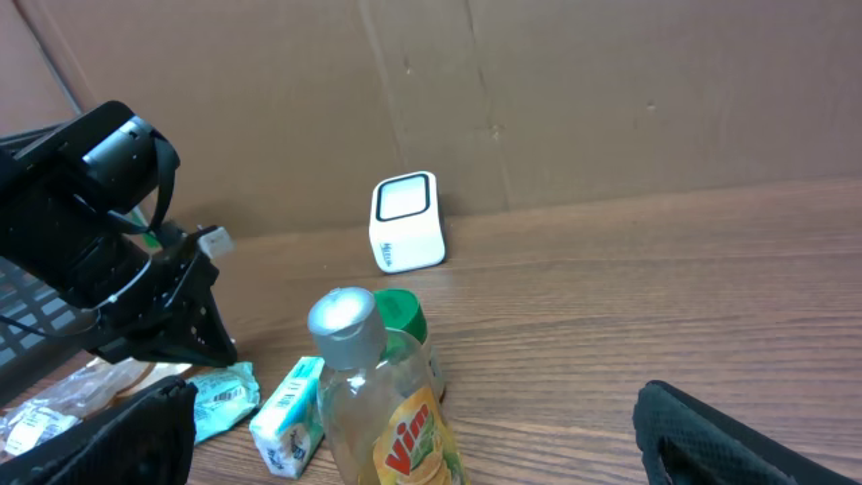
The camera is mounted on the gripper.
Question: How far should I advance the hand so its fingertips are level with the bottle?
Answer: 0.07 metres.

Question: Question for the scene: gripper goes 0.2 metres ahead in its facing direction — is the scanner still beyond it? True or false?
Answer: True.

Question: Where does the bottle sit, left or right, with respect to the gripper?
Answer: Left.

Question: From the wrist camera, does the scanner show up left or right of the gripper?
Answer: Left.

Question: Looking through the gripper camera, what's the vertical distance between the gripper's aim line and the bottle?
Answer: 0.08 metres down.

